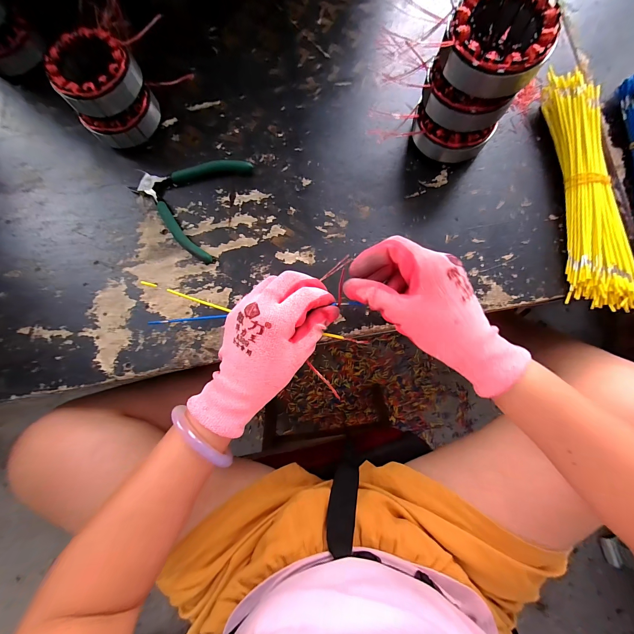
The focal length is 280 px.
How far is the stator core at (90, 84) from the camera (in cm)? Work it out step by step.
Opposite edges: (60, 37), (128, 107)
Real size parallel to the image plane: about 10.8 cm
Size in the image = sqrt((128 - 60)^2 + (107 - 37)^2) = 98 px
Distance from the camera = focal length * real size / size in the image = 280 * 10.8 / 98 = 30.9 cm
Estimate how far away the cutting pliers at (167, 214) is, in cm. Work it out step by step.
Opposite edges: (144, 174), (252, 173)
Real size parallel to the image plane: about 13.2 cm
Size in the image = sqrt((252 - 144)^2 + (174 - 173)^2) = 108 px
Distance from the camera = focal length * real size / size in the image = 280 * 13.2 / 108 = 34.2 cm
